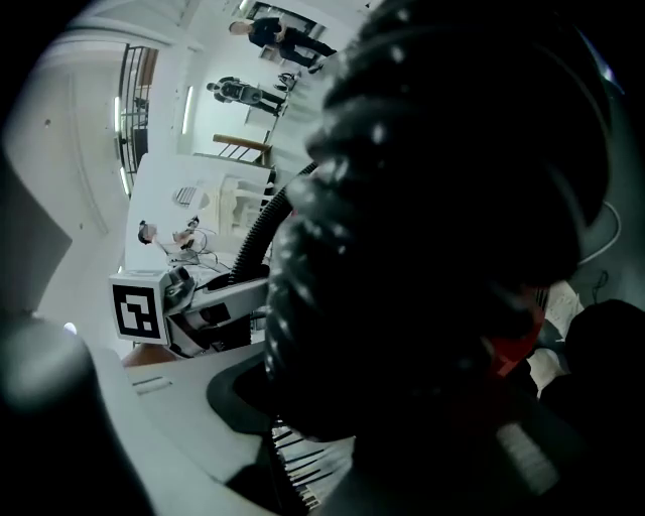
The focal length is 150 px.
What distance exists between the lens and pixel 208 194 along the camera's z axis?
2.03m

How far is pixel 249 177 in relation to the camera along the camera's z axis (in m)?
2.11

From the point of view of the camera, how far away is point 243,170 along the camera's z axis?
79.39 inches

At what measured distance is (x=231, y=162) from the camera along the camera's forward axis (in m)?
1.88

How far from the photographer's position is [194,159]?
160.5cm

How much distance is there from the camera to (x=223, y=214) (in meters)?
2.02

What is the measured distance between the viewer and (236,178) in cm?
201.2
